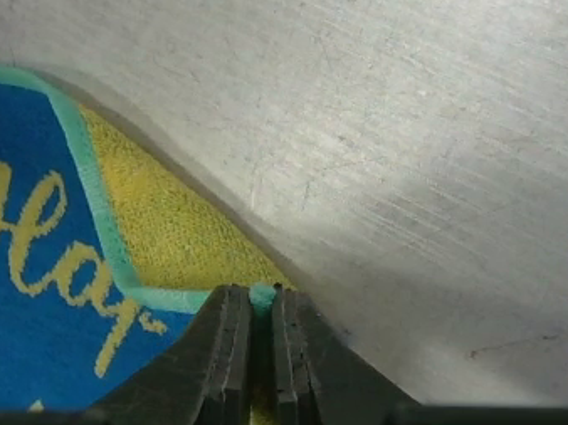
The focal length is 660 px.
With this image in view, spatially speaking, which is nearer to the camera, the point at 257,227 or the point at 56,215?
the point at 257,227

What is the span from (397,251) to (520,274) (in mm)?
29

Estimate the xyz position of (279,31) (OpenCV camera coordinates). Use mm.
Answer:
(-1, -46, 166)

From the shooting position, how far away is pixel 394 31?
152 millimetres

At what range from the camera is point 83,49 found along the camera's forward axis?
19.9 cm

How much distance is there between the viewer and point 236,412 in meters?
0.086

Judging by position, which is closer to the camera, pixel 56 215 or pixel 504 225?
pixel 504 225

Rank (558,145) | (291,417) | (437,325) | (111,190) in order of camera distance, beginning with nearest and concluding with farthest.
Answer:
(291,417) → (558,145) → (437,325) → (111,190)

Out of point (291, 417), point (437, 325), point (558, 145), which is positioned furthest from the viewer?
point (437, 325)

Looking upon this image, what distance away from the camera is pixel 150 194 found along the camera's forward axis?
194 millimetres

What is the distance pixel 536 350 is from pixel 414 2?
0.085 m

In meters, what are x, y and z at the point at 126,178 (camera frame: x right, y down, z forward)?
(-0.047, -0.010, 0.197)

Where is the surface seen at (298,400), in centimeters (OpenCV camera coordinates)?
(0.2, 2.4, 8.3)

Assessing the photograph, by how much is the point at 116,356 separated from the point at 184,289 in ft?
0.142

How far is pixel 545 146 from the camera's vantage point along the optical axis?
14.3cm

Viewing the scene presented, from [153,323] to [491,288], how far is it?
0.105 metres

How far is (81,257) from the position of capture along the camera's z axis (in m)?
0.216

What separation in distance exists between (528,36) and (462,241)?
4.8 centimetres

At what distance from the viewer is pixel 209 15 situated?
17.4 centimetres

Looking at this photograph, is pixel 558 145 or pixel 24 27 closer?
pixel 558 145

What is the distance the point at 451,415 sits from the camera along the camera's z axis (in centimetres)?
3.3

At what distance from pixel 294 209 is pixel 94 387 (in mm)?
108

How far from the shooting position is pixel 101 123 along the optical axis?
0.648ft
